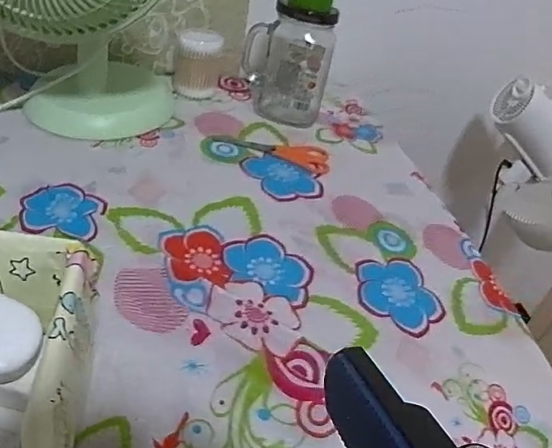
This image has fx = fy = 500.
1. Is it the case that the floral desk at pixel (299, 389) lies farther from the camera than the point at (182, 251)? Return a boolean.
False
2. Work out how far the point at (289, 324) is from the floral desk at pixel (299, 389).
My estimate is 5.4cm.
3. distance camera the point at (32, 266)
Close to 23.1cm.
